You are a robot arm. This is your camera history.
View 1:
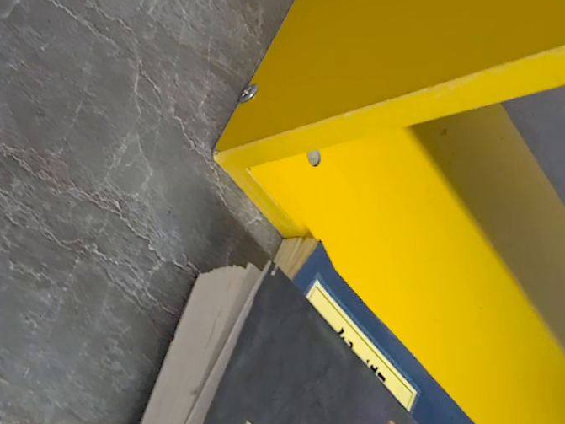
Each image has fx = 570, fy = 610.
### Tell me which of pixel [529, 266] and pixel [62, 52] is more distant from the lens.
Pixel [529, 266] is deeper.

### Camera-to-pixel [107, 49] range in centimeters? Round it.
Estimated at 23 centimetres.

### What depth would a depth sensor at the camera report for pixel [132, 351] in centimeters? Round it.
Roughly 22 centimetres.

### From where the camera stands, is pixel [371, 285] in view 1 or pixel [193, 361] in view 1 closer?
pixel [193, 361] in view 1

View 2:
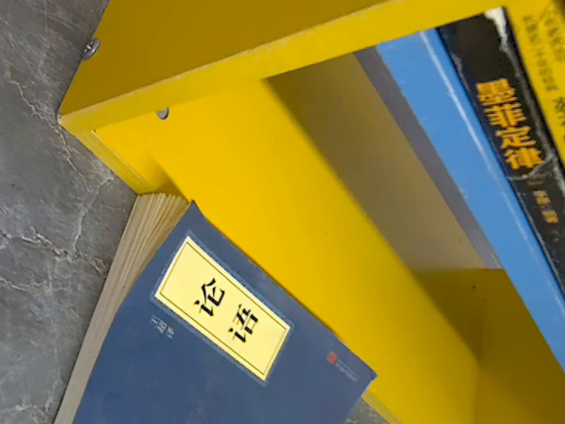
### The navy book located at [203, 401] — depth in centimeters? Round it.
Its depth is about 28 centimetres.

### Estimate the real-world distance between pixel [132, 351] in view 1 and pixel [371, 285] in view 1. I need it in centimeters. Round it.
I'd say 14 centimetres.

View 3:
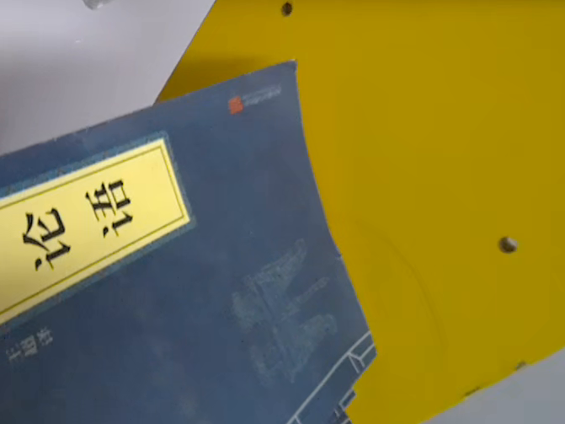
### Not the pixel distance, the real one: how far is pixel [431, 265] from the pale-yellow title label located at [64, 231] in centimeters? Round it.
It comes to 15 centimetres.

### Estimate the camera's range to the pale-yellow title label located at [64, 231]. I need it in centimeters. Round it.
Somewhere near 16 centimetres.

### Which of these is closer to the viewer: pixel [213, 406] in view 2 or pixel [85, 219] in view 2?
Pixel [85, 219] in view 2, I think.

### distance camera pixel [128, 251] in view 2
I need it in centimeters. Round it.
That's 25 centimetres.

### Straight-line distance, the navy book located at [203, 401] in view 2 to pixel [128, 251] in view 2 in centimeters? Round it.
Roughly 8 centimetres in a straight line.

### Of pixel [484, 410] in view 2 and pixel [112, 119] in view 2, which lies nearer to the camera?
Pixel [112, 119] in view 2 is nearer.

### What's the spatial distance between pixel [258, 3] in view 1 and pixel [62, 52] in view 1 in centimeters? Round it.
Approximately 12 centimetres.

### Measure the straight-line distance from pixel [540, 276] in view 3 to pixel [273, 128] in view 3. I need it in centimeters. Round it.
Approximately 10 centimetres.

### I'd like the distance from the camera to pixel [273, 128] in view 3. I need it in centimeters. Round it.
The camera is 25 centimetres from pixel [273, 128] in view 3.

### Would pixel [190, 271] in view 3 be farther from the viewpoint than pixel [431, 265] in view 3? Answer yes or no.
No.

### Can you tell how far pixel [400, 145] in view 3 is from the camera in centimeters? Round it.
Close to 25 centimetres.

